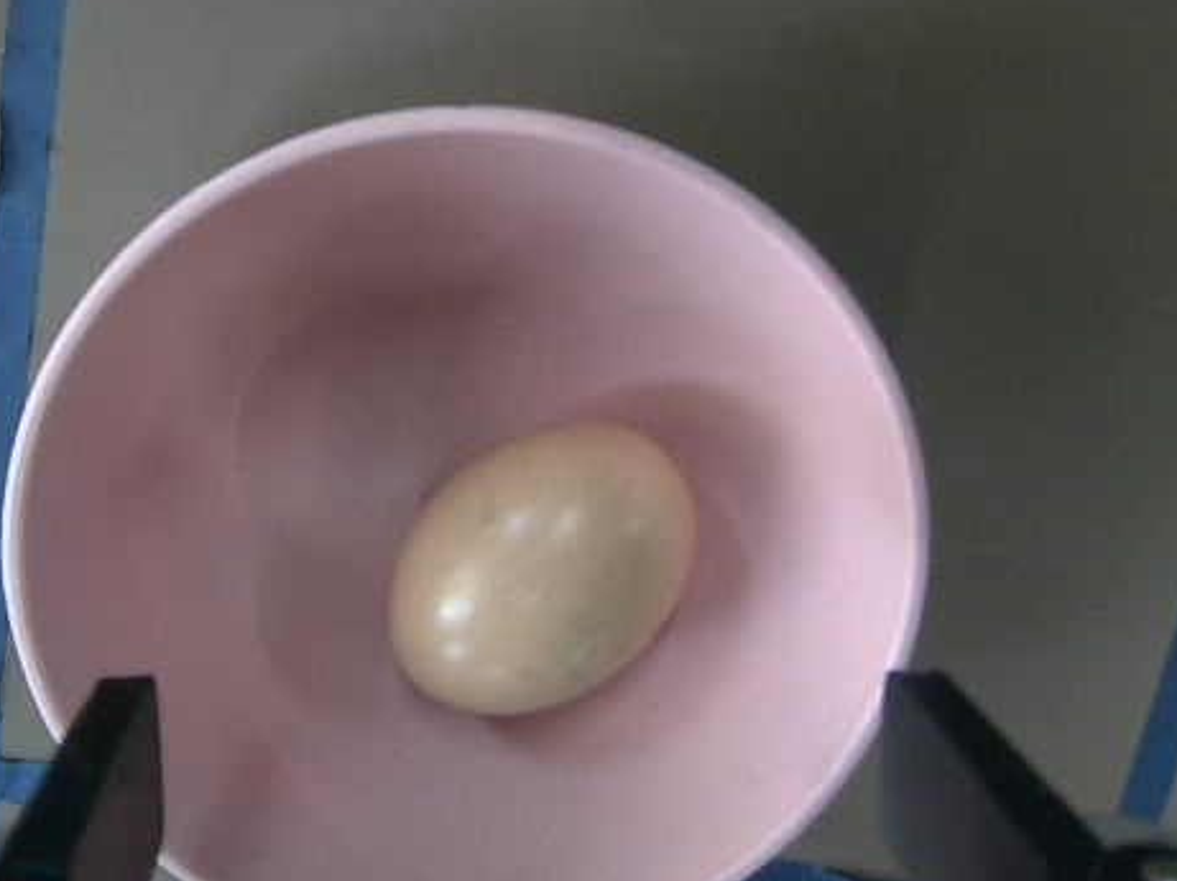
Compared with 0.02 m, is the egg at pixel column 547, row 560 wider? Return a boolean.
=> true
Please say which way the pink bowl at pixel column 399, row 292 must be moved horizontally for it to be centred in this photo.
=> right
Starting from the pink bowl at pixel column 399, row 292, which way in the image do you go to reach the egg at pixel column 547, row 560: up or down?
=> down
